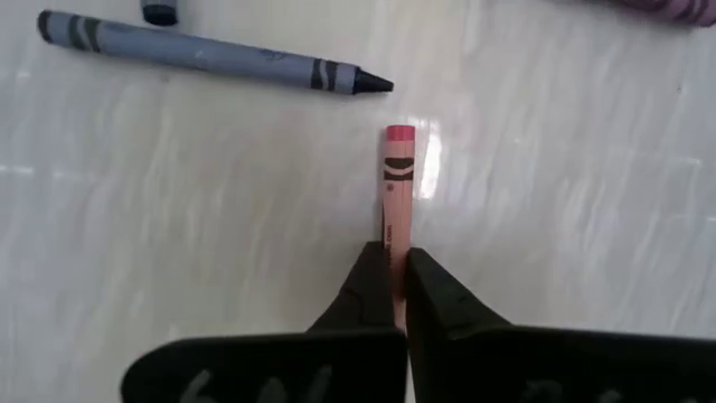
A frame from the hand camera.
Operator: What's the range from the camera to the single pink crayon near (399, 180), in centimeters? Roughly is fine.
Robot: 9 centimeters
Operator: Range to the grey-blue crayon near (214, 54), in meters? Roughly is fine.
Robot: 0.08 meters
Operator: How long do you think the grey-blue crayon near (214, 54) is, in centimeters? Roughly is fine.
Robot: 8 centimeters
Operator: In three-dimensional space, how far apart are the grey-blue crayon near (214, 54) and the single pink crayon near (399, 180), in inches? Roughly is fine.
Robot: 2 inches
